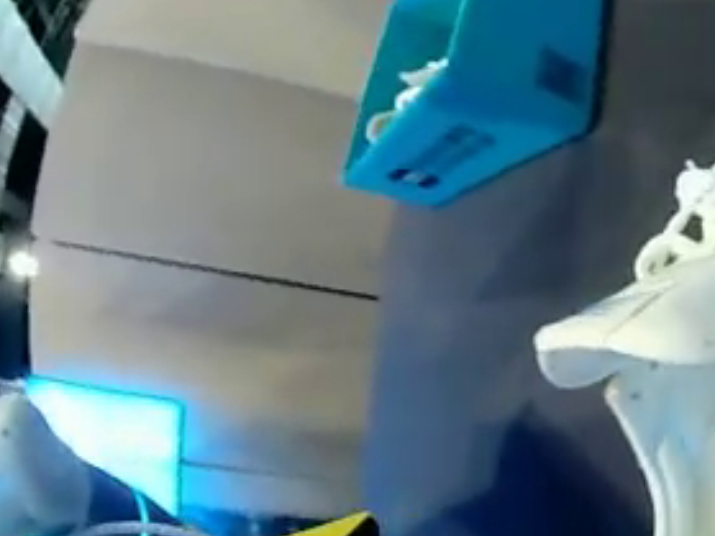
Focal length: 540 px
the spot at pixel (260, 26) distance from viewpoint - 182.4 cm
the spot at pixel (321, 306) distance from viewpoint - 199.6 cm
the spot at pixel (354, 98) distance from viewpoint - 186.7 cm
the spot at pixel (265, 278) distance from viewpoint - 195.1 cm
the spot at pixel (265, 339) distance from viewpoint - 197.6 cm
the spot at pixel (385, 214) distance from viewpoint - 197.5 cm
